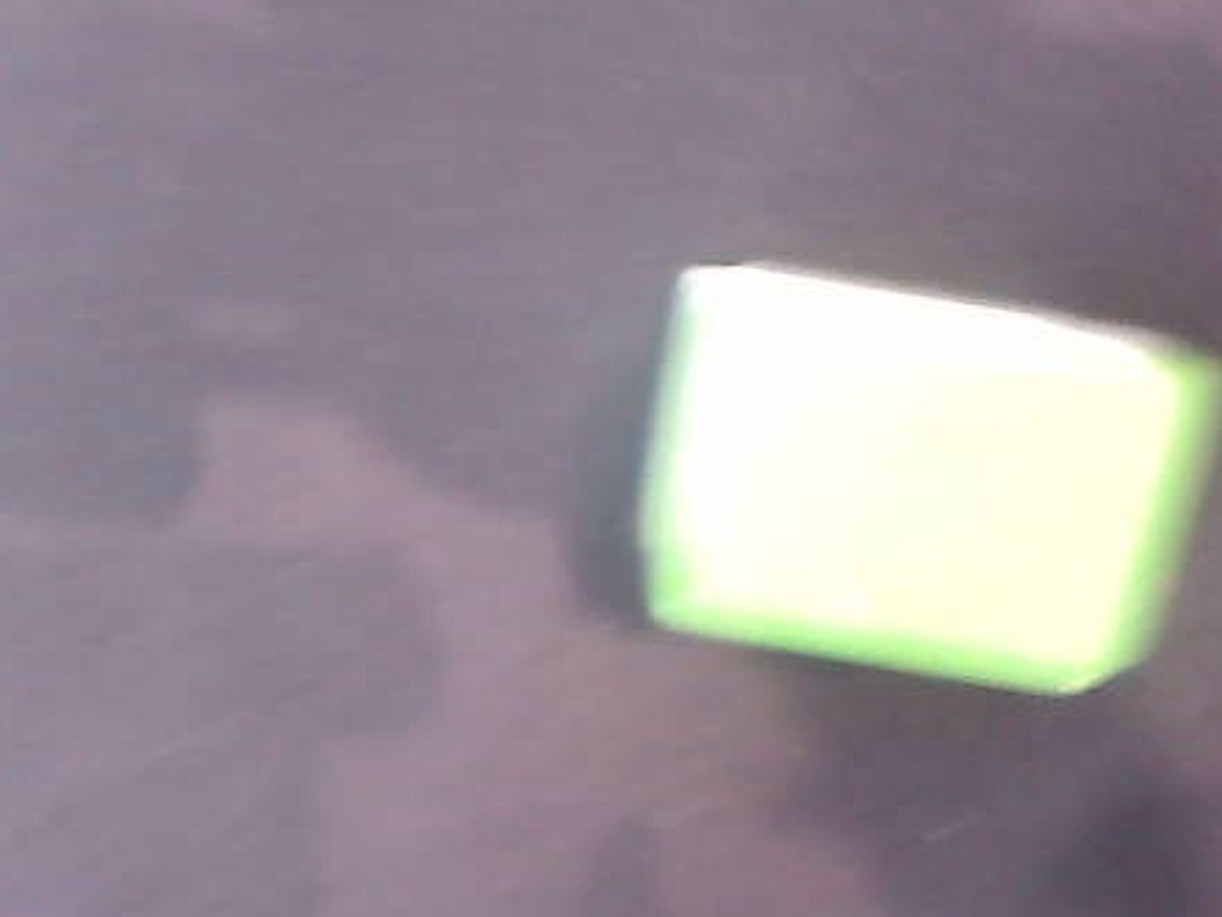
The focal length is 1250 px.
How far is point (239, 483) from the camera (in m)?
0.174
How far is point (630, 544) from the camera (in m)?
0.171
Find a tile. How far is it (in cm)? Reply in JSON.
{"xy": [915, 477], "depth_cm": 12.3}
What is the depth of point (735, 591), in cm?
13.0
